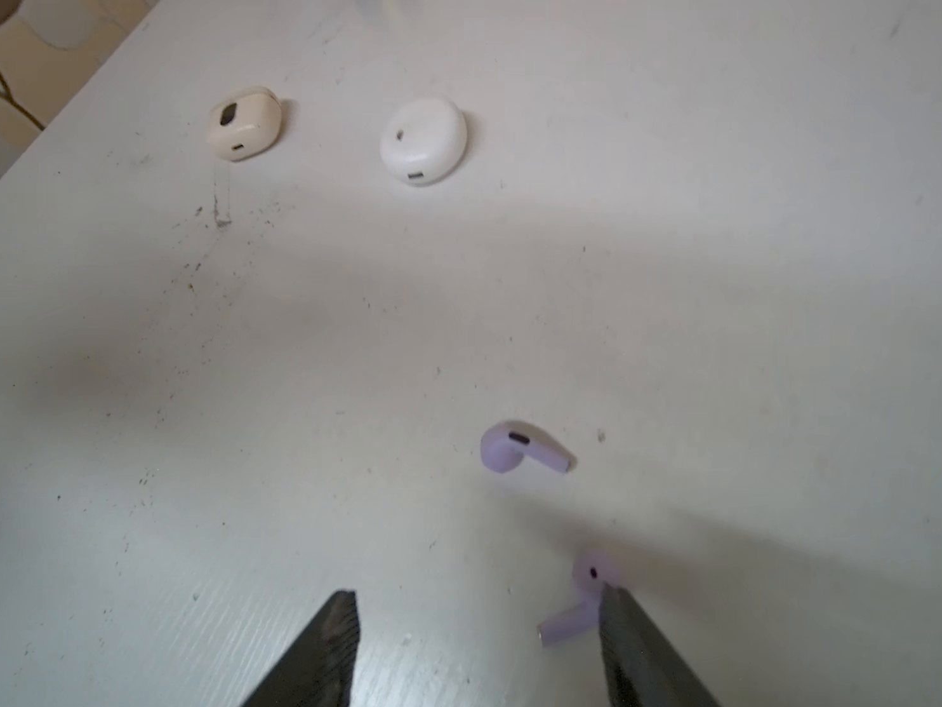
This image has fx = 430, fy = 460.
Left/right offset of the lilac earbud seen at (597, 573) with respect to the end effector? [cm] 4.0 centimetres right.
What's the approach-axis offset to the lilac earbud seen at (597, 573) from the fingertips? [cm] 3.7 centimetres.
